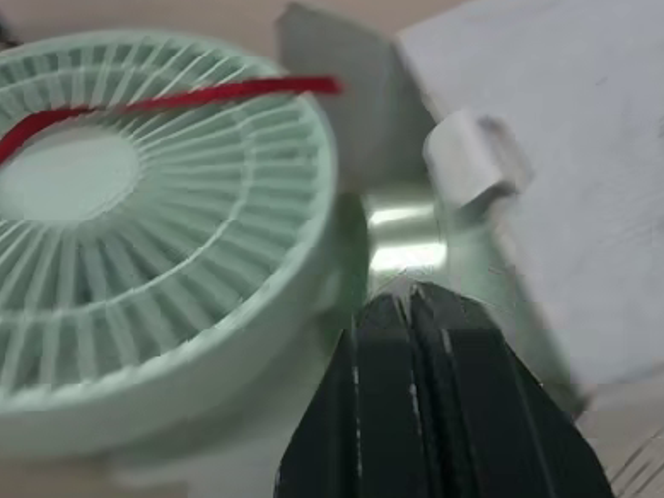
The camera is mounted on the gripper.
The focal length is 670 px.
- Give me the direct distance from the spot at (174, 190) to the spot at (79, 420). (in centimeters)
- 6.2 cm
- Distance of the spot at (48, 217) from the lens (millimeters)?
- About 168 mm from the camera.
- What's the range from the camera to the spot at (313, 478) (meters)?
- The spot at (313, 478) sits about 0.062 m away.
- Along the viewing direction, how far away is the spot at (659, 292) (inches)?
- Looks like 5.5 in.
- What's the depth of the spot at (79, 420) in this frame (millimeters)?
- About 137 mm from the camera.
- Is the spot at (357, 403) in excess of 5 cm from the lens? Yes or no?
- yes
